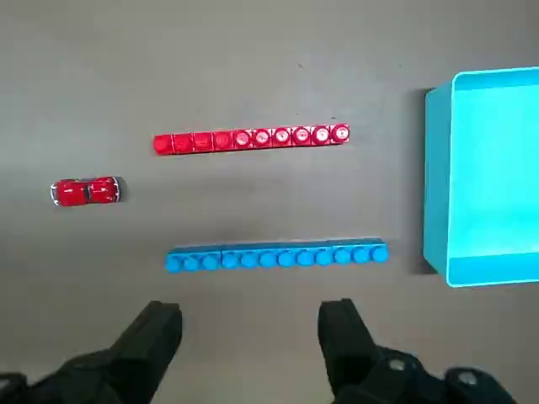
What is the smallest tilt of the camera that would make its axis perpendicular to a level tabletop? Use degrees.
9
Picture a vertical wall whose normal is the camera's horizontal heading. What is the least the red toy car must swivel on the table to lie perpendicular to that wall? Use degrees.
87
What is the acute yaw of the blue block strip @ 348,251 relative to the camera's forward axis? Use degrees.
87
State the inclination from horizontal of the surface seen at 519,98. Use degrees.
1
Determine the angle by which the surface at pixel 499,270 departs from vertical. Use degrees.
4
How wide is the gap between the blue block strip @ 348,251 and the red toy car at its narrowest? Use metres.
0.125
